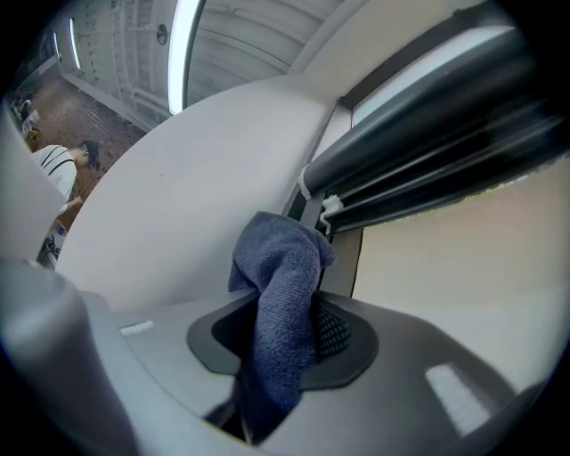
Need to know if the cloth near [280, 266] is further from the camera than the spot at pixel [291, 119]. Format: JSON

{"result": false}

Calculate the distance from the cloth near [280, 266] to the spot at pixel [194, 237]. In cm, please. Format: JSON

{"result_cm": 13.7}

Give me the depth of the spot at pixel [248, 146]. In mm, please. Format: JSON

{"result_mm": 232}

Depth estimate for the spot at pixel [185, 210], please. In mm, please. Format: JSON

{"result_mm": 162}

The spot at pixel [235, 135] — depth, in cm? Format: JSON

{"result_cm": 22.1}

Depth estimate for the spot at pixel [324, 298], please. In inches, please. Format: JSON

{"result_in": 3.2}

